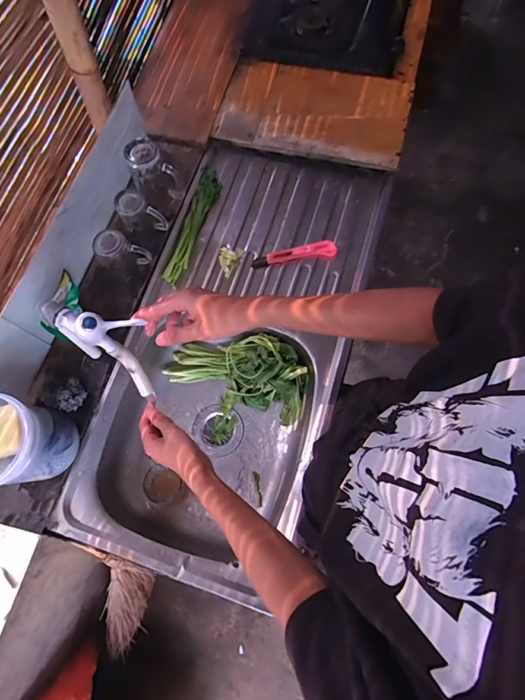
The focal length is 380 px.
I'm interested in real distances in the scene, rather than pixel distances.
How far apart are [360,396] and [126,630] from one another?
1.20 m

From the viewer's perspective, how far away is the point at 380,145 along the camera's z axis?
809 mm

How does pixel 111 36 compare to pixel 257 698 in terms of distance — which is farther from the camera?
pixel 257 698

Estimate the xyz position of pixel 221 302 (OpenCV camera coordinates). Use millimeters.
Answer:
(-50, -59, 465)

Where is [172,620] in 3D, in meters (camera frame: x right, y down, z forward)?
(-0.321, 0.963, 1.353)

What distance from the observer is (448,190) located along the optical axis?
1.85 m

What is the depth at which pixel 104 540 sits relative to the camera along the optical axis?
65.8cm

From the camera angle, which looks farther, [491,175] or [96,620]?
[491,175]

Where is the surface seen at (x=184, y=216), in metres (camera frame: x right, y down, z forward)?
(-0.167, -0.289, 0.818)

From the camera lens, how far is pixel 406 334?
1.496 ft

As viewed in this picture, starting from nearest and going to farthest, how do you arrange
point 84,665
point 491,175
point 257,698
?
point 84,665, point 257,698, point 491,175

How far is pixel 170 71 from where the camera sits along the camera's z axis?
0.92 meters

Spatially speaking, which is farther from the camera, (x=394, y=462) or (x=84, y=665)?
(x=84, y=665)

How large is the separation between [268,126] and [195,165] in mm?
184

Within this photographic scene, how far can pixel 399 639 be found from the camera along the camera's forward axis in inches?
10.72

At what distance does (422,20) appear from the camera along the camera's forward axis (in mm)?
895

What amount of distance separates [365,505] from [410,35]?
3.562 feet

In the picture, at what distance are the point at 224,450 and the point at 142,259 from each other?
0.43 m

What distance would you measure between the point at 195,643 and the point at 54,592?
0.63 meters

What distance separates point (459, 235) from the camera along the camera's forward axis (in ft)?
5.48

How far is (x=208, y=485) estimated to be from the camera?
0.52 meters

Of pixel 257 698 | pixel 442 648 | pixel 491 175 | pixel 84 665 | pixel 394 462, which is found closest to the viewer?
pixel 442 648

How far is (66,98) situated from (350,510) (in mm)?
941
